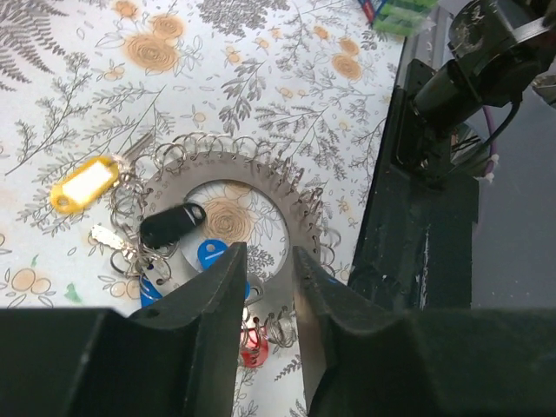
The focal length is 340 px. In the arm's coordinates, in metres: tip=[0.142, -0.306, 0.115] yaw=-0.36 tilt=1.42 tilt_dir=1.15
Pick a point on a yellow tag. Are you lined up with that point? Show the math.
Yellow tag: at (85, 184)
Spot straight below the gripper: (217, 306)
Gap right in the picture ≈ -0.097 m
Gap up in the picture ≈ 0.070 m
Picture right, in the arm's axes = (cos(yaw), sin(yaw)) = (cos(-0.36), sin(-0.36)) = (0.936, -0.352)
Picture up, in the arm's axes = (-sin(yaw), cos(yaw)) = (0.352, 0.936)
Move = gap right × picture right + gap up × picture up = -0.097 × (0.936, -0.352) + 0.070 × (0.352, 0.936) = (-0.066, 0.100) m
Target = tip + move = (0.142, -0.306) + (-0.066, 0.100) = (0.076, -0.206) m
Length of the move = √((-0.066)² + 0.100²) = 0.120 m
Lined up (within 0.02 m)? 0.120 ≥ 0.02, so no
